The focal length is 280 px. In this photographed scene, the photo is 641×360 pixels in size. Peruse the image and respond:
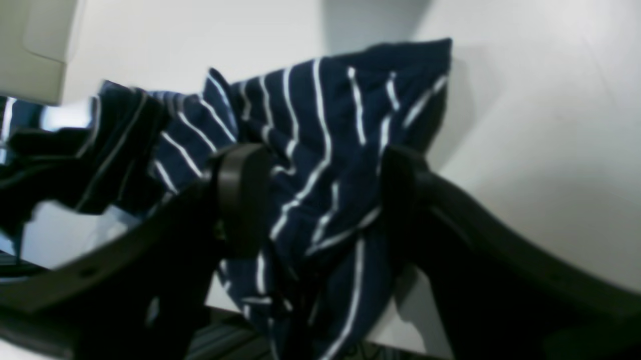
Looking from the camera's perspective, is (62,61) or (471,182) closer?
(471,182)

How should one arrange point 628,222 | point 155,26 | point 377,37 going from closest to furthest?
point 628,222 < point 377,37 < point 155,26

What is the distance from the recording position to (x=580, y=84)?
0.127 meters

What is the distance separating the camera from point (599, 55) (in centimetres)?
12.4

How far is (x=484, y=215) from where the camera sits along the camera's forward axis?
6.9 centimetres

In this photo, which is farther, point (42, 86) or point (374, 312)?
point (42, 86)

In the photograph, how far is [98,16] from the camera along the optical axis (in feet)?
1.656

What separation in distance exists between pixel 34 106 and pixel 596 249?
101.4 centimetres

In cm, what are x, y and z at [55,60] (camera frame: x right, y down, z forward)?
(-58.9, -26.7, 59.8)

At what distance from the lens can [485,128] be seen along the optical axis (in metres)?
0.148

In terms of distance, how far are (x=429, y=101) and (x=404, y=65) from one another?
0.024 m

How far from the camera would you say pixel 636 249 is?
0.370 ft

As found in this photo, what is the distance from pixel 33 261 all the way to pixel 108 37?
54.0 cm

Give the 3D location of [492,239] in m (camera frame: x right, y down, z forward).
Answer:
(0.038, 0.013, 0.061)

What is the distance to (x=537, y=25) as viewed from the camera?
0.138 m

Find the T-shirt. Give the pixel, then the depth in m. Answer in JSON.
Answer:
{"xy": [325, 125], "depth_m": 0.165}

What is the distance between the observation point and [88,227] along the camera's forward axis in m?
0.444

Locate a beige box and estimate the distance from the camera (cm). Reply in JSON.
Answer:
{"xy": [35, 45], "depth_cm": 57.5}

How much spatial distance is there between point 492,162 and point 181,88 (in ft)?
1.053
